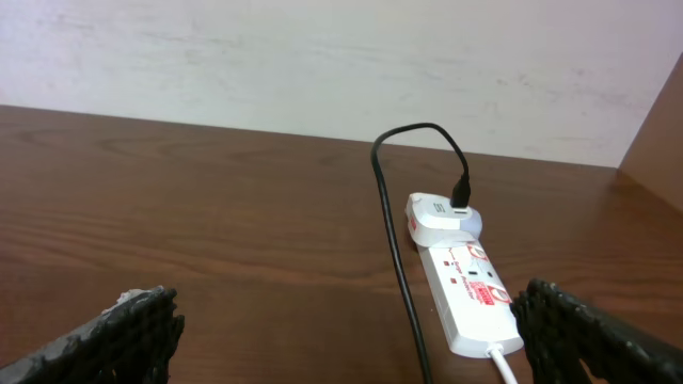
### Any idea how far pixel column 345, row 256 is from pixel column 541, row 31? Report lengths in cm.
Best guess: 48.9 centimetres.

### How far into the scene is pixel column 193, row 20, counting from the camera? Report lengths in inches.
Pixel column 193, row 20 sits about 20.9 inches away.

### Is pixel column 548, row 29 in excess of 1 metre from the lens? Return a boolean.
false

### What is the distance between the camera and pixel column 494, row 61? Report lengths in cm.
Its depth is about 56.3 centimetres.

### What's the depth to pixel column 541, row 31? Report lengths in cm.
About 54.5 centimetres.

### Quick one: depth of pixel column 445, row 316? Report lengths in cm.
The camera is 29.5 centimetres from pixel column 445, row 316.

